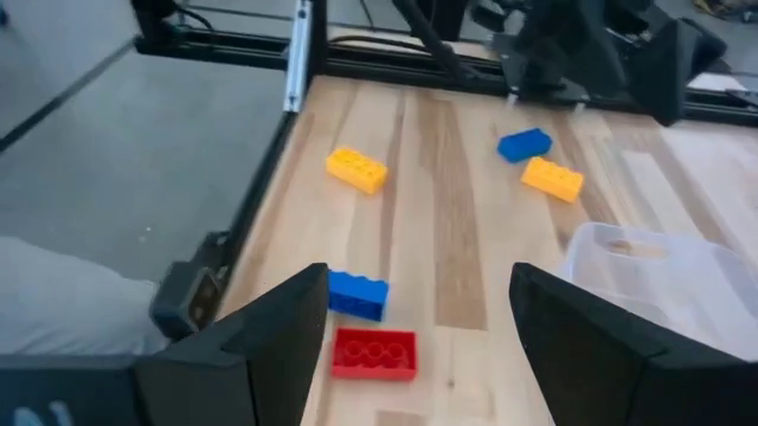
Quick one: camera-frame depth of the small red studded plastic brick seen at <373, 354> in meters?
Roughly 0.290 m
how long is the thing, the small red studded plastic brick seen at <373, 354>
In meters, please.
Roughly 0.062 m
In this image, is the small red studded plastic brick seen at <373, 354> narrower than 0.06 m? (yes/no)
Yes
